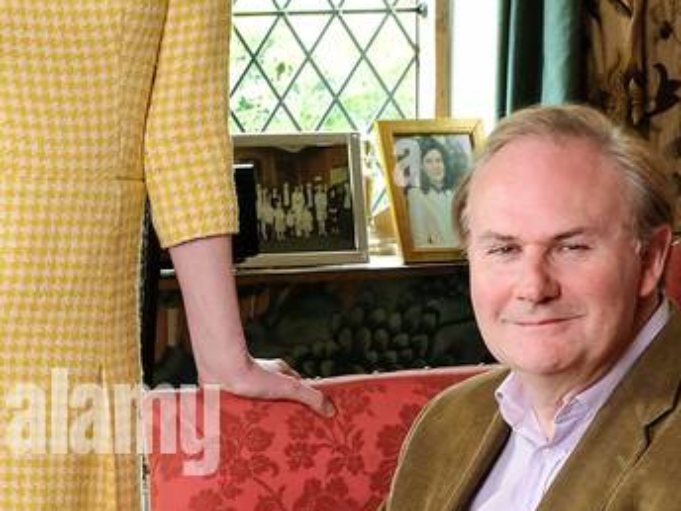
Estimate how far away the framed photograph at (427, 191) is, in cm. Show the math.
Edges: (430, 119), (429, 263)
True span ≈ 28.8 cm
Span in the image = sqrt((430 - 429)^2 + (263 - 119)^2) = 144 px
Focal length ≈ 2560 px
Distance = focal length * true span / span in the image = 2560 * 28.8 / 144 = 512.0 cm
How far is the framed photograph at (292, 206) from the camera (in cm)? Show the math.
Edges: (235, 192), (366, 192)
True span ≈ 25.8 cm
Span in the image = 366 - 235 = 131 px
Distance = focal length * true span / span in the image = 2560 * 25.8 / 131 = 504.2 cm
